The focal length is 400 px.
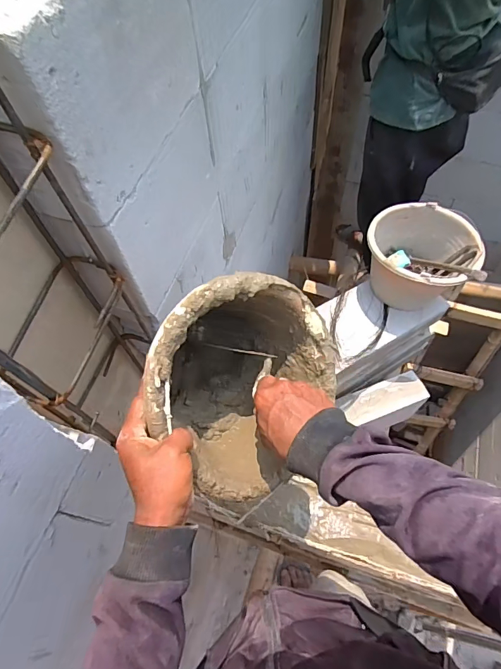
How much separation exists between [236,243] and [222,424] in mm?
541

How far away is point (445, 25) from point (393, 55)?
12.1 centimetres

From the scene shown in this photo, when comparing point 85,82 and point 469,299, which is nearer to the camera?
point 85,82

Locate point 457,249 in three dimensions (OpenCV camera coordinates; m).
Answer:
(0.589, -0.241, 1.154)

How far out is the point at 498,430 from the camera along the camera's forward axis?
224.6 cm

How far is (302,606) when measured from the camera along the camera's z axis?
50.2cm

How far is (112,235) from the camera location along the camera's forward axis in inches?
19.12

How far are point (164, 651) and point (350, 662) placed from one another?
0.499 feet

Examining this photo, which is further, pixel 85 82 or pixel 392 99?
pixel 392 99

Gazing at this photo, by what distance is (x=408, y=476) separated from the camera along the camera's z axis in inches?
13.01

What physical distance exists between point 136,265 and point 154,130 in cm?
17.4

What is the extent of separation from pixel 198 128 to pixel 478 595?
664mm

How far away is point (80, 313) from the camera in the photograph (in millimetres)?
583

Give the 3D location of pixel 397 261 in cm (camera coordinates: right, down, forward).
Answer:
(45.2, -22.3, 124.4)

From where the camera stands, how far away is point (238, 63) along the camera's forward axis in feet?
2.427

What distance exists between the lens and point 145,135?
1.638ft

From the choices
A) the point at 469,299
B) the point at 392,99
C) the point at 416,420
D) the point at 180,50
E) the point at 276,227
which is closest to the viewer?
the point at 180,50

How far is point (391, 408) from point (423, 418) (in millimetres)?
1286

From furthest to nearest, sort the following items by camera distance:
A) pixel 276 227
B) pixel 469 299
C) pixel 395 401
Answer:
pixel 469 299, pixel 276 227, pixel 395 401

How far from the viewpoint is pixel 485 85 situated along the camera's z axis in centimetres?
98.6

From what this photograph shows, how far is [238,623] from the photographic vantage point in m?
0.506

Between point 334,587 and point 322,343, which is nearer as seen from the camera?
point 322,343

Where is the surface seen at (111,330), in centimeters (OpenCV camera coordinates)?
(-24.5, -0.7, 71.3)
